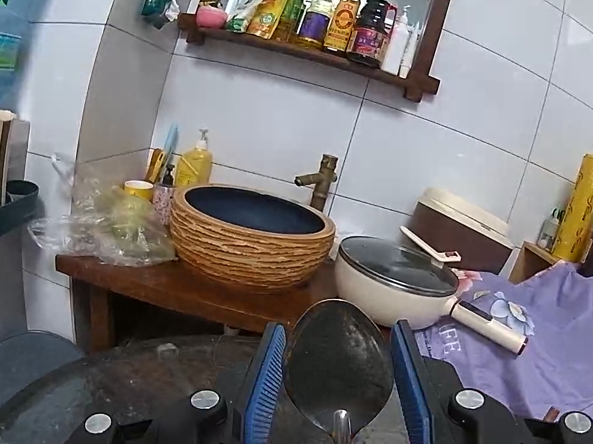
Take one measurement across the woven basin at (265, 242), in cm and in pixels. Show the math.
Actual size ≈ 33.8 cm
Edges: (171, 220), (326, 257)
Size in the image = √((326 - 171)² + (257 - 220)²) = 159 px
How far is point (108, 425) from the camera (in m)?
0.061
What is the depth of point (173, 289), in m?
0.659
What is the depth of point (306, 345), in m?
0.111
